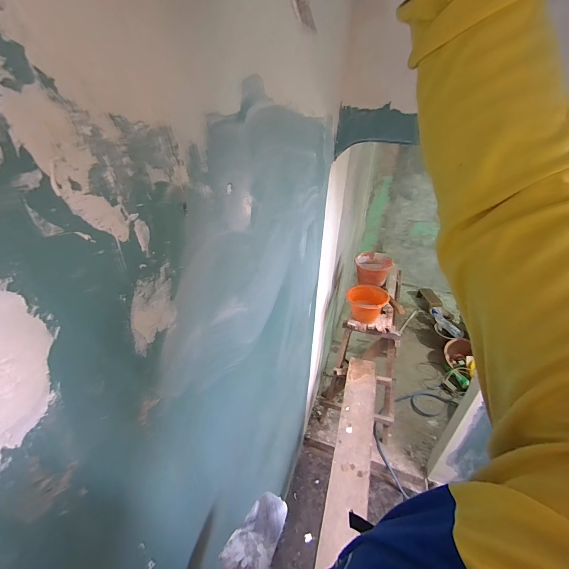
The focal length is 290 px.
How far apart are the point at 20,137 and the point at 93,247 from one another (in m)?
0.080

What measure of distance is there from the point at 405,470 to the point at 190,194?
2.555m

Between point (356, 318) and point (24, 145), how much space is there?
1842 millimetres

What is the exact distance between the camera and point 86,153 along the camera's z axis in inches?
7.97

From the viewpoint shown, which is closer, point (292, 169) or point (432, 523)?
point (432, 523)

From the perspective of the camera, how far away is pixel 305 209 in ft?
3.032

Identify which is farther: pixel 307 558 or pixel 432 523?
pixel 307 558

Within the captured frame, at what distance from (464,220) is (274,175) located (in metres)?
0.471

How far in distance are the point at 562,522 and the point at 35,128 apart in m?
0.352

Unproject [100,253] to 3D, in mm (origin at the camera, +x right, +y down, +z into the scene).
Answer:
(-145, -24, 229)

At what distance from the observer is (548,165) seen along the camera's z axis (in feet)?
0.660

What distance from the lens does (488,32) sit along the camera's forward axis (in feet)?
0.645

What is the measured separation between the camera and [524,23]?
0.191m

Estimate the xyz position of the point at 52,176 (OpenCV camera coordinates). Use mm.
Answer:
(-146, -68, 183)

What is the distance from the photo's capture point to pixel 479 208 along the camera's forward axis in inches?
9.17

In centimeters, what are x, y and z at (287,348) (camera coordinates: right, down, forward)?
(1.0, 24.1, 110.1)

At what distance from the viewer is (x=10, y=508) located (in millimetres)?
193

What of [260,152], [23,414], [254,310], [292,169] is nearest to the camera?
[23,414]

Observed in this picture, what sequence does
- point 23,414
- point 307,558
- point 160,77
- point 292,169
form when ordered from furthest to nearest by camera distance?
point 307,558 > point 292,169 > point 160,77 > point 23,414

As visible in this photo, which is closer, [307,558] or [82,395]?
[82,395]

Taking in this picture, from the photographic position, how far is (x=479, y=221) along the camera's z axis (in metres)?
0.232

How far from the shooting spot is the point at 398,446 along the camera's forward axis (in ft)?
7.397

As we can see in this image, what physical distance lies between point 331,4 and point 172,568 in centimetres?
124.1
